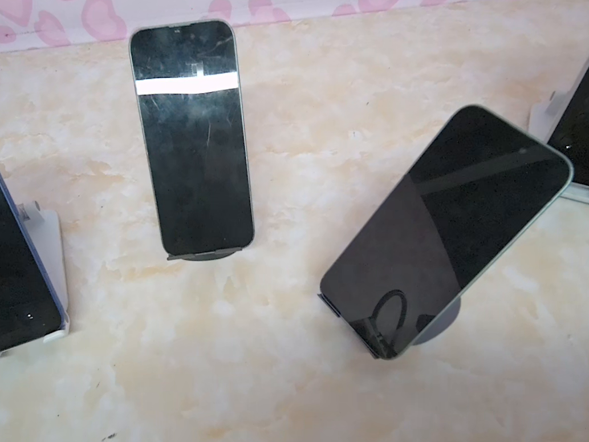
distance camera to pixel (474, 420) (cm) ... 25.3
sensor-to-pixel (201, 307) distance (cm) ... 29.0
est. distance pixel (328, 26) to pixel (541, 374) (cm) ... 43.3
